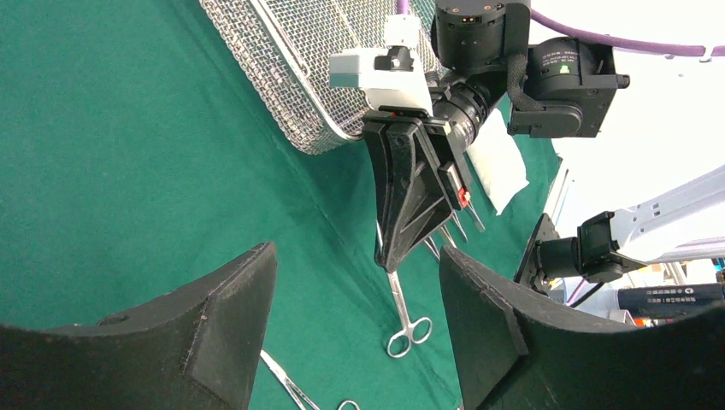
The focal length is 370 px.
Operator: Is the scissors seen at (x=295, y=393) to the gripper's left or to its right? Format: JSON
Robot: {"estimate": "left"}
